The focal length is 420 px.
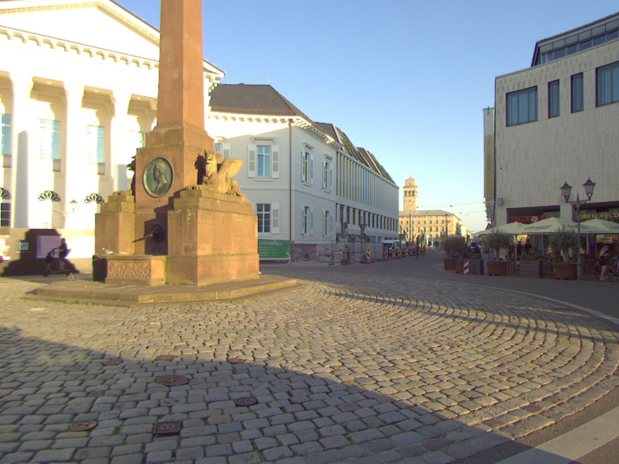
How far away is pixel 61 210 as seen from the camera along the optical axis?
25925mm

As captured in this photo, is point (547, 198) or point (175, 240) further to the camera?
point (547, 198)

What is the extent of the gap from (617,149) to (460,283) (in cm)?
1921

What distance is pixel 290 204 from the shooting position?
39.1 meters

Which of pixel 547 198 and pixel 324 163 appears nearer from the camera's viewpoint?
pixel 547 198

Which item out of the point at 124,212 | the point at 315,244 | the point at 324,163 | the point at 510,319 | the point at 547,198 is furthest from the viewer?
the point at 324,163

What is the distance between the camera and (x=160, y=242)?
1127 centimetres

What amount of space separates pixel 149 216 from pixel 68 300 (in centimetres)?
328

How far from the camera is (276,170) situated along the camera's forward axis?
39.0 m

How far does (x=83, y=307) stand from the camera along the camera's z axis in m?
7.95

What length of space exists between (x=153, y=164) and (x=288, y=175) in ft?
91.6

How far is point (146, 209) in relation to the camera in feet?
37.6

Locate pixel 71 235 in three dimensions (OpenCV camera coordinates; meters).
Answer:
(-14.01, 0.22, 24.66)

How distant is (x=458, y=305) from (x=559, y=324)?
2298 mm

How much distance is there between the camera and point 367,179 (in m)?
65.6

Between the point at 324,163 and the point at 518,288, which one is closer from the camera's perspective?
the point at 518,288

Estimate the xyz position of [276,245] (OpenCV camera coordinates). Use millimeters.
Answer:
(-2520, 1022, 31703)

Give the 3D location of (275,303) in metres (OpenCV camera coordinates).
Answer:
(-0.73, 1.46, 8.90)

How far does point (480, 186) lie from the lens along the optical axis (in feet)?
123

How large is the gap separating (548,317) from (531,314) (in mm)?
365

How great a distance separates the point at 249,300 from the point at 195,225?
242 centimetres

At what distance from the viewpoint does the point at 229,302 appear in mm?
8859

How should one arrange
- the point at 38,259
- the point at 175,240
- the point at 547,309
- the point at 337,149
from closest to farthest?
the point at 547,309, the point at 175,240, the point at 38,259, the point at 337,149
